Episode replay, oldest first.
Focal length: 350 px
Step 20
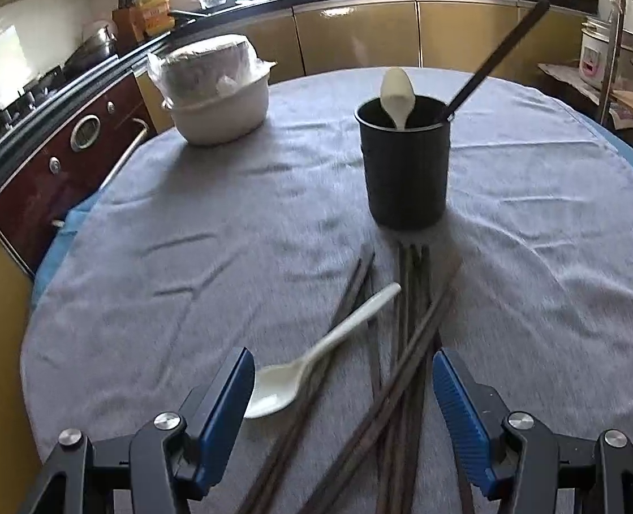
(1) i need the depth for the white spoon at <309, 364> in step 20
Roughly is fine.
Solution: Around 0.23 m
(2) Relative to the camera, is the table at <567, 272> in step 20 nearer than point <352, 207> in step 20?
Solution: Yes
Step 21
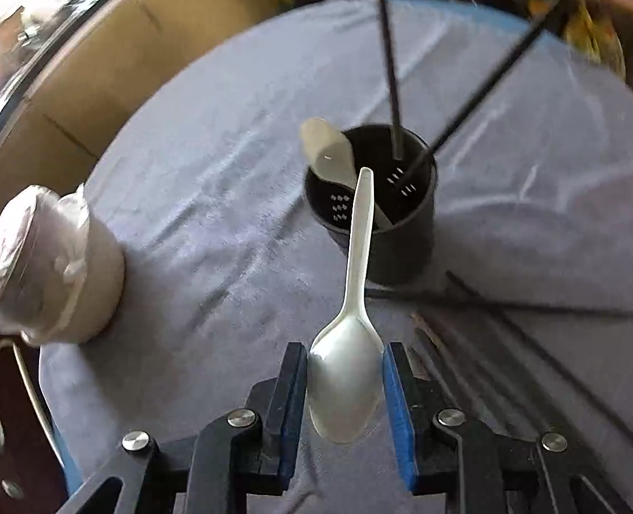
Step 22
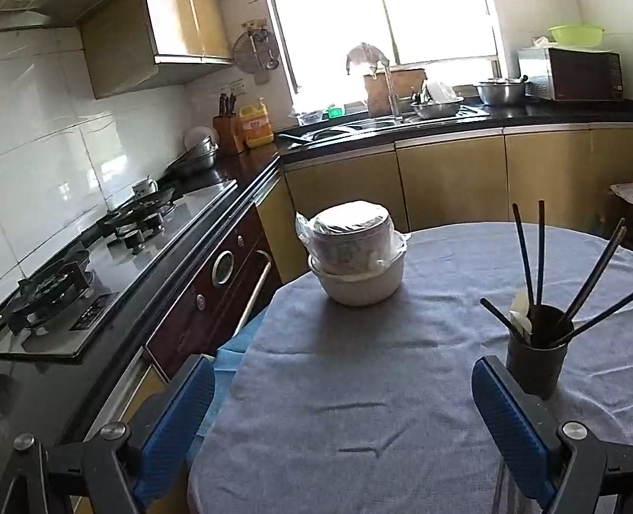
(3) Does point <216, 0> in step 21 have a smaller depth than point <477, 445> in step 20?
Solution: No
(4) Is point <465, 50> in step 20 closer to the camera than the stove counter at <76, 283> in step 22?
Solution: No
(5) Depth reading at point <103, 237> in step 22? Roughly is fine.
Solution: Around 0.91 m
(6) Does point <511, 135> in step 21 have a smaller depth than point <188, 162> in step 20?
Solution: Yes
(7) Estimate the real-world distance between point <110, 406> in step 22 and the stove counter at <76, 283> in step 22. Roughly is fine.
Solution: Around 0.29 m
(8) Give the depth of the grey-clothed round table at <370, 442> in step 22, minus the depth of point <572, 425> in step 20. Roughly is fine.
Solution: 0.22 m
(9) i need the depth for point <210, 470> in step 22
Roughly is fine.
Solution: Around 0.38 m
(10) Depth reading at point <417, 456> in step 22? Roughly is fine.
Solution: Around 0.34 m
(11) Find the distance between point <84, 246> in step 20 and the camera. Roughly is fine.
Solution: Around 0.39 m
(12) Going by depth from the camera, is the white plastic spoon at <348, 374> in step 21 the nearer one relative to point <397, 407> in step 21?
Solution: No
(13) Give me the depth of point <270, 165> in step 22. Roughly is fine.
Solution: Around 1.15 m
